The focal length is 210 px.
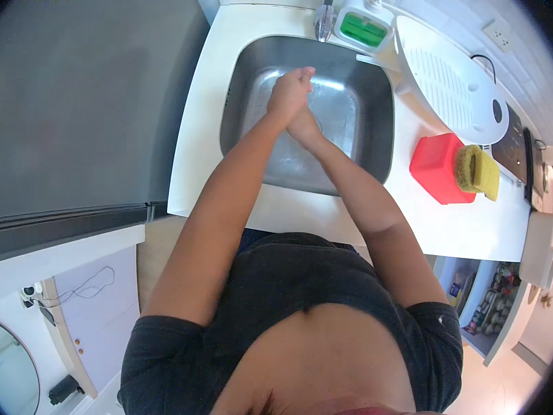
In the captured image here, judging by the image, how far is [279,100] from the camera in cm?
32.1

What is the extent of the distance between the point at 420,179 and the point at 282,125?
339mm

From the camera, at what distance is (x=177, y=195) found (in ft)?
1.37

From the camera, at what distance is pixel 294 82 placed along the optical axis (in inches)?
12.53

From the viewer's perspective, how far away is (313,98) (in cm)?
60.3

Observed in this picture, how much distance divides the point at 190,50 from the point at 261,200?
413 millimetres

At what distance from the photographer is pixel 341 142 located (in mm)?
614

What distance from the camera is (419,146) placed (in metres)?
0.40

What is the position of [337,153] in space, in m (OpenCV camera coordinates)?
(0.104, -0.091, 0.345)

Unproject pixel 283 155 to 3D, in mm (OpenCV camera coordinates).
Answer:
(21, -158, 631)

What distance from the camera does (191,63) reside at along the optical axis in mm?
390

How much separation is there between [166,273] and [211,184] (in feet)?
0.43

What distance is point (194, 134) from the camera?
0.41 metres

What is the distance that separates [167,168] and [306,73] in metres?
0.34

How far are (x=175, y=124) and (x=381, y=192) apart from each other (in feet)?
1.41

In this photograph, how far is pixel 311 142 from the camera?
14.12 inches

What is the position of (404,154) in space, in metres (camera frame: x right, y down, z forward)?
(0.291, -0.120, 0.407)
